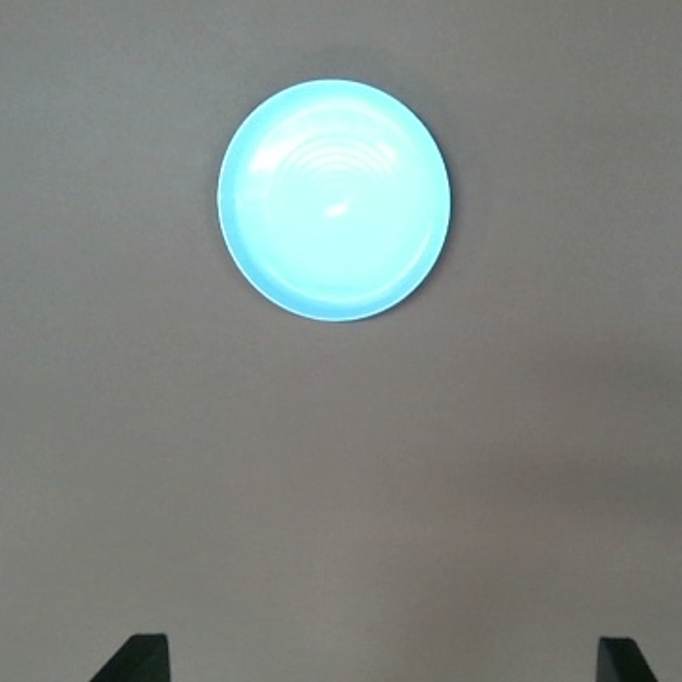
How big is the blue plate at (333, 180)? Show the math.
Real size: about 18.5 cm
Edges: (334, 81), (334, 320)
Size in the image = 320 - 81 = 239 px
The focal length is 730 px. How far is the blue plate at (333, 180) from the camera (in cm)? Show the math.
Distance = focal length * real size / size in the image = 730 * 18.5 / 239 = 56.5 cm
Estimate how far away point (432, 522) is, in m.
0.65
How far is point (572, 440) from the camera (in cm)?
62.6
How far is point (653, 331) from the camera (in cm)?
60.2
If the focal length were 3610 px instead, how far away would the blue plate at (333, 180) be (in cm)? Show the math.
Distance = focal length * real size / size in the image = 3610 * 18.5 / 239 = 279.4 cm
